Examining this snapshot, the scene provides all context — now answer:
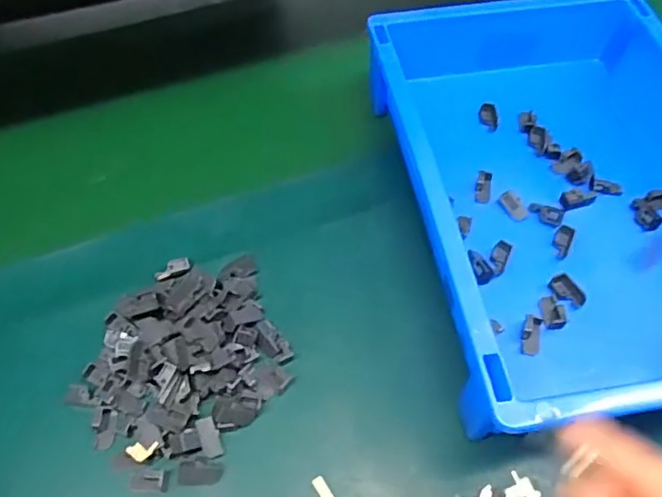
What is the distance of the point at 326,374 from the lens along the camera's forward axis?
13.36 inches

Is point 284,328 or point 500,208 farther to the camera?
point 500,208

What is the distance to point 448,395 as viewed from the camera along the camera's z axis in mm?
333

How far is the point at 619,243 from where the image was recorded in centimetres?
38.5

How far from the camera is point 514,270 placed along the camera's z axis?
1.194ft

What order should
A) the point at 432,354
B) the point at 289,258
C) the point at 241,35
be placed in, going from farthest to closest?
the point at 241,35
the point at 289,258
the point at 432,354

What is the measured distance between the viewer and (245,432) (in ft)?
1.054

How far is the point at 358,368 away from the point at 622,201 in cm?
21.6

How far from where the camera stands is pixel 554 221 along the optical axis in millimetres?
382

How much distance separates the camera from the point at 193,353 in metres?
0.323

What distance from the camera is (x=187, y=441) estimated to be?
309mm

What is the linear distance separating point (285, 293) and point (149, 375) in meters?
0.095

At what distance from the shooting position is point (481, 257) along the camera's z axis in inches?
14.39

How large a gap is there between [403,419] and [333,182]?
16.9 cm

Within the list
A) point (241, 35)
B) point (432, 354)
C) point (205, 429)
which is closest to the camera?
point (205, 429)

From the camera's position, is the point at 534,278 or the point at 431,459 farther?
the point at 534,278

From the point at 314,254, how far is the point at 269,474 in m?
0.139

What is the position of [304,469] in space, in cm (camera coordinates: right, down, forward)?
(-1.4, 12.0, 31.5)

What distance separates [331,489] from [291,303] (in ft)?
0.364

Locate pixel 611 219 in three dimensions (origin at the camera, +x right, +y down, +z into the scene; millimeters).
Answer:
(189, -19, 390)

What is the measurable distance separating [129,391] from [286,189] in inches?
6.62

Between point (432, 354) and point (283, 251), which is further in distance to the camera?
point (283, 251)

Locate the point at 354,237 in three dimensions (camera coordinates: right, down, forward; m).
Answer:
(0.016, -0.008, 0.388)
